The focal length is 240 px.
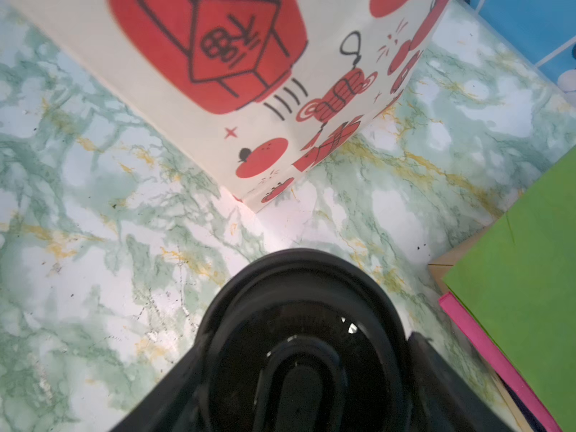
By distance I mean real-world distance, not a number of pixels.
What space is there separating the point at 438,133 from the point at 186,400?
0.303 m

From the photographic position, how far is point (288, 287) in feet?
0.280

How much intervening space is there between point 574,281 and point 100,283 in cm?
41.1

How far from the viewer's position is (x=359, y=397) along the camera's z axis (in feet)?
0.267

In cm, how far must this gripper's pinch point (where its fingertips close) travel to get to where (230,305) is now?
3.2

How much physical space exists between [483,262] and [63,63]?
484 millimetres

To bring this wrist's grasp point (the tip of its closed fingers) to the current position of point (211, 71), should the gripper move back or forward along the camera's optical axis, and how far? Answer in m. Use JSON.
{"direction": "back", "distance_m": 0.018}

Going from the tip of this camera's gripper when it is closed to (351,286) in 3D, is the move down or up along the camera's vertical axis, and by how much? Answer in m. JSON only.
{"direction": "up", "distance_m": 0.022}

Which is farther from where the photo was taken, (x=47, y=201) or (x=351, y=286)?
(x=47, y=201)

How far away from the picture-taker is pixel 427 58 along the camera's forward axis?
0.274 meters

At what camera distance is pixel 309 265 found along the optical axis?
3.83 inches

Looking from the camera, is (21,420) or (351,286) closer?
(351,286)

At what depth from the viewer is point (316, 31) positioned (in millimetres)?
86

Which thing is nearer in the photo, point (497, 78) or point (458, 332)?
point (458, 332)

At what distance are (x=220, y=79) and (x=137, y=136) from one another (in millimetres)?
255

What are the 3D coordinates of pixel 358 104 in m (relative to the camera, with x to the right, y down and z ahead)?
(0.053, -0.077, 0.172)

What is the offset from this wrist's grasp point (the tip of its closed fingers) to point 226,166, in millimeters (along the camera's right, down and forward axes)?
(-41, -74, 43)

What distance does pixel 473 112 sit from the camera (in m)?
0.258

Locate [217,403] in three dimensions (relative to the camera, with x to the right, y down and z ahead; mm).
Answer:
(-23, 59, 85)

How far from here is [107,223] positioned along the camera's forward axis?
0.270 meters

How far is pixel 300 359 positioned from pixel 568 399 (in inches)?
8.39

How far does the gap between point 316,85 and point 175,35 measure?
70mm

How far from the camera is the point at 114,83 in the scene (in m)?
0.067

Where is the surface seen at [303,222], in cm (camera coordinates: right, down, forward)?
(1.8, 0.6, 25.2)

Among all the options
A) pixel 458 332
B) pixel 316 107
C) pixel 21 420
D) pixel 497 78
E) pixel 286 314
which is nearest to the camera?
pixel 286 314

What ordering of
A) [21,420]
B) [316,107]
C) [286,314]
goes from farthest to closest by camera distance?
[21,420] → [316,107] → [286,314]

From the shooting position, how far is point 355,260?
0.241 meters
